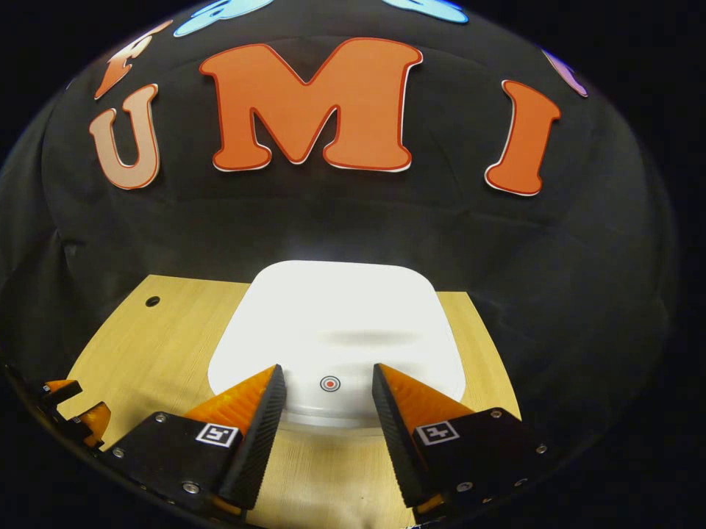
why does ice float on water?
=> Ice is less dense than liquid water because its molecules spread out as it freezes.
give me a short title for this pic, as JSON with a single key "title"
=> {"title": "Gripper facing a white object below orange letters"}
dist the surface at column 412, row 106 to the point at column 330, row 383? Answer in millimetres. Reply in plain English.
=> Looks like 402 mm.
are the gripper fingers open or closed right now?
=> open, with a gap between them
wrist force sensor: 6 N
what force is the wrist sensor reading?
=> 6 N
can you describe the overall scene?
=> A wide-angle view shows two black and orange gripper fingers over a light wooden surface, with a smooth white rounded object in front of them. Behind it hangs a dark cloth with large orange cut-out letters U, M and I, plus some partly visible colored shapes near the top.
